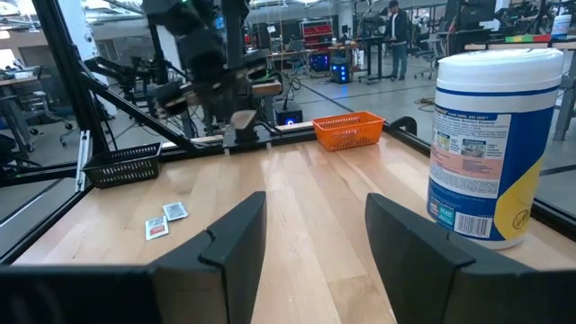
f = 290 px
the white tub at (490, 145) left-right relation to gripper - Right.
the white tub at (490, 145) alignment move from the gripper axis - Right: 19.1 centimeters and down: 3.0 centimeters.
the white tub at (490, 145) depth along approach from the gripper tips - 18.2 centimeters.
